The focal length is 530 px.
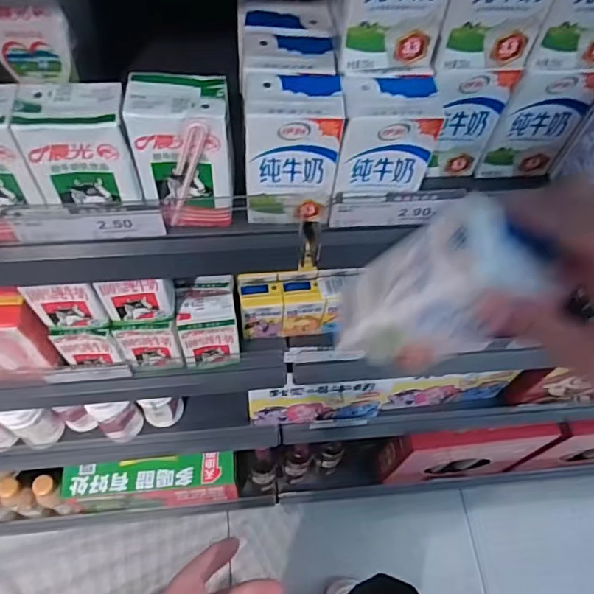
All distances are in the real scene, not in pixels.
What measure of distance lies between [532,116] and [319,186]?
17.8 centimetres

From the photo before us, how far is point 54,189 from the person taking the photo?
0.366 m

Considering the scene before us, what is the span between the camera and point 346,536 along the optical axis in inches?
52.90

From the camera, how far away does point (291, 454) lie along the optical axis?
42.16 inches

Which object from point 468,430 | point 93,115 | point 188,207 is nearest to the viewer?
point 93,115

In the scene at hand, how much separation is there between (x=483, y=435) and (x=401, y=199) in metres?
0.747

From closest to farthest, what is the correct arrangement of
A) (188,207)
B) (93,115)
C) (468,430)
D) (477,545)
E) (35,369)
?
1. (93,115)
2. (188,207)
3. (35,369)
4. (468,430)
5. (477,545)

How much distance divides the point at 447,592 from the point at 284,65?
136.0 centimetres

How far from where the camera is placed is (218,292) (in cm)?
60.3

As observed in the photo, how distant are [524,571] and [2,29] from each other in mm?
1445

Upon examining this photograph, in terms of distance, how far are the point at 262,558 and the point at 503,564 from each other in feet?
1.933

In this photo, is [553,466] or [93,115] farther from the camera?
[553,466]

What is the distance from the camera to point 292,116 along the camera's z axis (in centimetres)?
34.4

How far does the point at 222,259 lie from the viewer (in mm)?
608

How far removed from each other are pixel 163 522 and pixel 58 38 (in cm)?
113.5

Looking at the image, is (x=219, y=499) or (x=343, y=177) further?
(x=219, y=499)

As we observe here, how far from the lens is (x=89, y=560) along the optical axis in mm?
1243

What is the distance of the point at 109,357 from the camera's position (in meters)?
0.608

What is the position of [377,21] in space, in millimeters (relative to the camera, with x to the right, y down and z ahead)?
(51, -176, 342)

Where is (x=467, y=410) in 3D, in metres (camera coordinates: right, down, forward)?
(0.312, 0.207, 0.971)

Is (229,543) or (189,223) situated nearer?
(229,543)

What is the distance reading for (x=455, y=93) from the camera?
392 mm

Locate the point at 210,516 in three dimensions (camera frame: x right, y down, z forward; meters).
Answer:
(-0.213, 0.539, 1.290)
